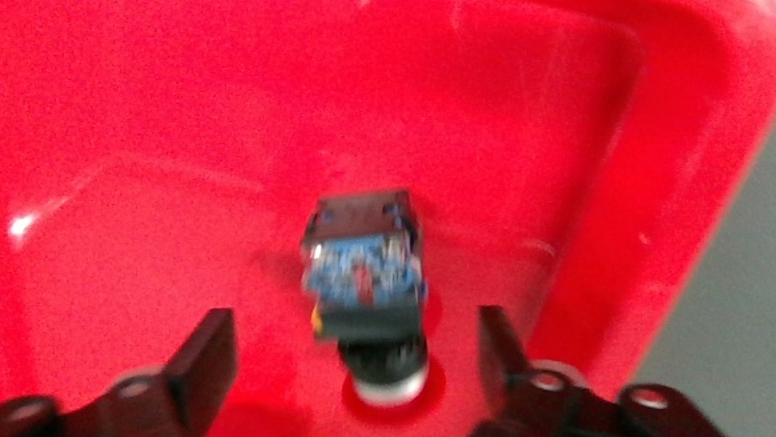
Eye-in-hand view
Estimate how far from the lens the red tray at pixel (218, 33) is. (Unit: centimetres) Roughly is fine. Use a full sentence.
The red tray lies at roughly 15 centimeters from the camera.
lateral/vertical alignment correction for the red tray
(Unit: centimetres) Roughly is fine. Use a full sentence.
For the TCP to aim directly at the red tray, the required in-plane correction is 4 centimeters to the left and 10 centimeters up.
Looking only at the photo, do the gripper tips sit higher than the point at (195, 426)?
Yes.
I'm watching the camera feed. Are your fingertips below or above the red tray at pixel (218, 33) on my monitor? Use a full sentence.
In the photo, the fingertips are below the red tray at pixel (218, 33).
